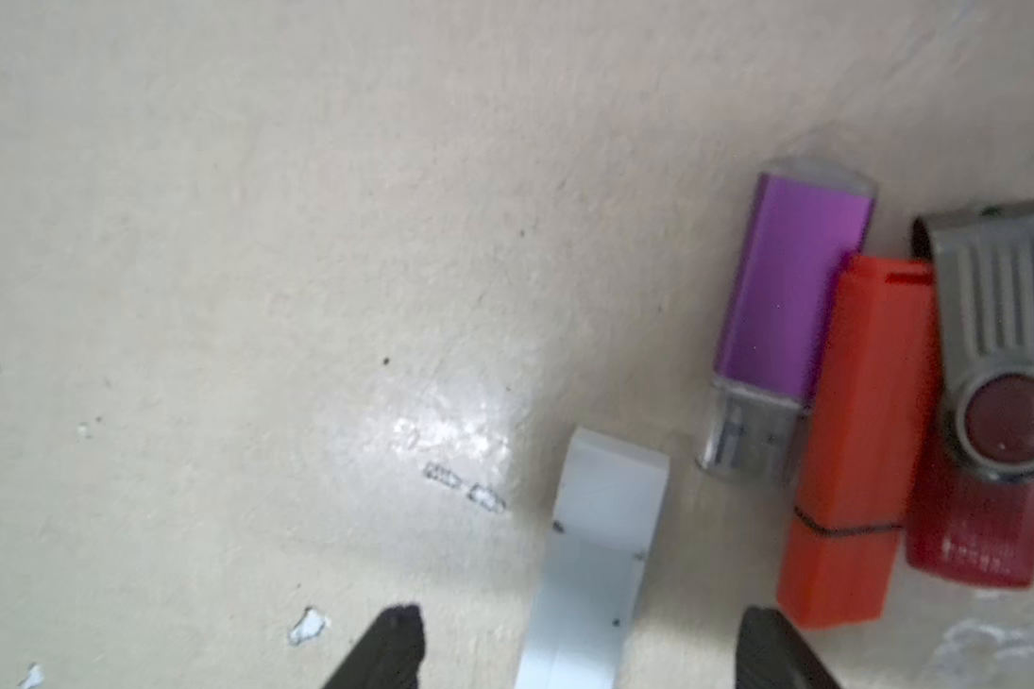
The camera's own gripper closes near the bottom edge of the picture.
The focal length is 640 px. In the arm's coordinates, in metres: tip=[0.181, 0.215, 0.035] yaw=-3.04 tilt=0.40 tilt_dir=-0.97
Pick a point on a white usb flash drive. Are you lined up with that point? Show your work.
White usb flash drive: pixel (591, 588)
Going straight down, the gripper lands at: (604, 577)
Error right in the image ≈ -0.002 m
Error up in the image ≈ -0.003 m
Image right, in the arm's axes = (cos(yaw), sin(yaw)) = (cos(-3.04), sin(-3.04)) = (-0.995, -0.101)
Image up, in the arm's axes = (-sin(yaw), cos(yaw)) = (0.101, -0.995)
Move = error right × image right + error up × image up = -0.002 × (-0.995, -0.101) + (-0.003) × (0.101, -0.995) = (0.002, 0.003) m
New position = tip + move = (0.181, 0.215) + (0.002, 0.003) = (0.183, 0.218) m
Length of the move = √(0.002² + 0.003²) = 0.004 m
Lined up (within 0.02 m)? 0.004 < 0.02, so yes
